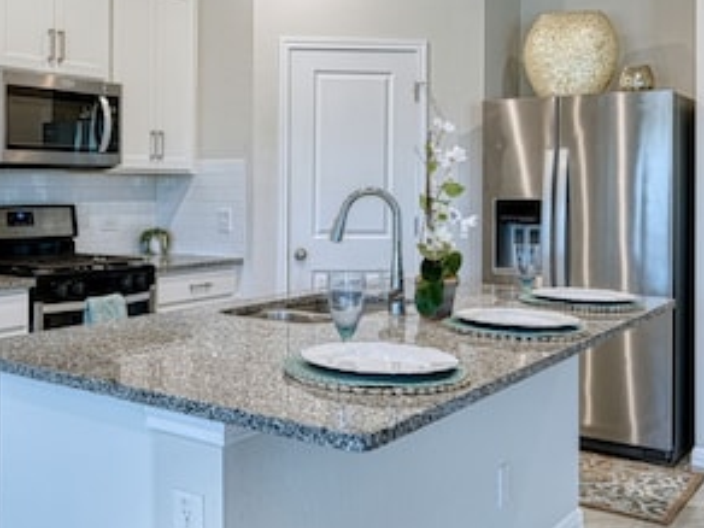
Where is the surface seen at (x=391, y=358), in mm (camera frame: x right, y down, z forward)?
(71, 184, 1873)

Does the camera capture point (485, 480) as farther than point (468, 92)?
No

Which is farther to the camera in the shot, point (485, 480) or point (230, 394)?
point (485, 480)

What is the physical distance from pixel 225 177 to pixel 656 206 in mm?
2060

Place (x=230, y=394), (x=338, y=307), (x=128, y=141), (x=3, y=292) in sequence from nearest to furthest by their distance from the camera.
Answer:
(x=230, y=394) < (x=338, y=307) < (x=3, y=292) < (x=128, y=141)

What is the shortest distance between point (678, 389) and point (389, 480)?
2654 mm

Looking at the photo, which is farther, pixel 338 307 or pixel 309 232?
pixel 309 232

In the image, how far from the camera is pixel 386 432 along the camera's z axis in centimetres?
144

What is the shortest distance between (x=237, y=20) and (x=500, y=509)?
2880mm

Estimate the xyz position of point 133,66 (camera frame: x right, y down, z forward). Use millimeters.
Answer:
(-1083, -986, 4340)

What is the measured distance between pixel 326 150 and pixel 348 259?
58 centimetres

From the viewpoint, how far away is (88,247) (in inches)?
178

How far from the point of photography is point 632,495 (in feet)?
13.3

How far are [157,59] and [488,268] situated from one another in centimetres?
208

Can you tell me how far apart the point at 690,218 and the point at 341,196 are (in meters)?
1.63

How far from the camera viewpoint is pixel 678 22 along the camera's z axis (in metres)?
5.05

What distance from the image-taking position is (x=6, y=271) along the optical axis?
360cm

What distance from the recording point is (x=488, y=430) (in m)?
2.74

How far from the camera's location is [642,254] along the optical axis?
4.41 meters

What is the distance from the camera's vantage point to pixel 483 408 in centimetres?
269

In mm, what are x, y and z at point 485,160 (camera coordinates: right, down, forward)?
(670, -545, 4835)

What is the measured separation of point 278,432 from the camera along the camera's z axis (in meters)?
1.45

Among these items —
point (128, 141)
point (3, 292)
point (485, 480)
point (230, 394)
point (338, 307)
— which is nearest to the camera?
point (230, 394)
